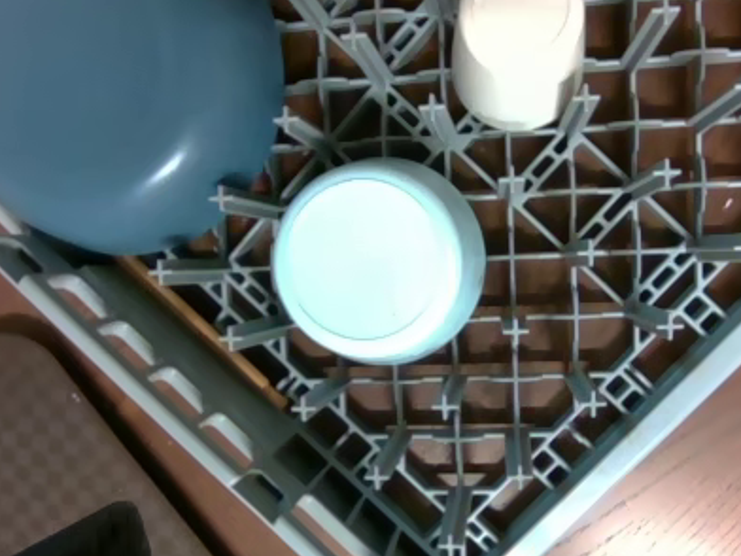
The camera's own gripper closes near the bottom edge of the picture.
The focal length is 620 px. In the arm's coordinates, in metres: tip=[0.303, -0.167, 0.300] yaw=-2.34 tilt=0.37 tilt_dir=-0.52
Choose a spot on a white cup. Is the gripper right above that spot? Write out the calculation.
White cup: at (516, 44)
Going straight down, the gripper lands at: (487, 349)
Gap right in the picture ≈ 0.015 m
Gap up in the picture ≈ 0.153 m
Picture right, in the arm's axes = (cos(yaw), sin(yaw)) = (cos(-2.34), sin(-2.34)) = (-0.696, -0.718)
Picture up, in the arm's axes = (-sin(yaw), cos(yaw)) = (0.718, -0.696)
Move = gap right * picture right + gap up * picture up = 0.015 * (-0.696, -0.718) + 0.153 * (0.718, -0.696) = (0.099, -0.117) m
New position = tip + move = (0.303, -0.167) + (0.099, -0.117) = (0.402, -0.284) m
Length of the move = sqrt(0.099^2 + (-0.117)^2) = 0.153 m
Lined up (within 0.02 m)? 0.153 >= 0.02, so no
